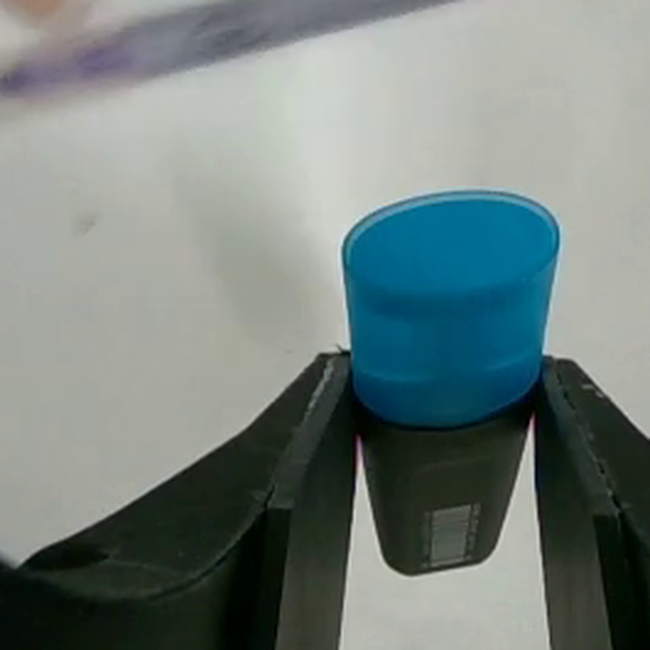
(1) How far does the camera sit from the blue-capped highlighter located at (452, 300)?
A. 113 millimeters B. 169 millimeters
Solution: A. 113 millimeters
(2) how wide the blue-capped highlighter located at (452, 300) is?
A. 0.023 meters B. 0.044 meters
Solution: A. 0.023 meters
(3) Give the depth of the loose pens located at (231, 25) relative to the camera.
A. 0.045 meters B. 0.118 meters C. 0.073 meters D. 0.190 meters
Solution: D. 0.190 meters
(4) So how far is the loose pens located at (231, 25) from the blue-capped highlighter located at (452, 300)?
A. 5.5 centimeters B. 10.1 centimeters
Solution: B. 10.1 centimeters
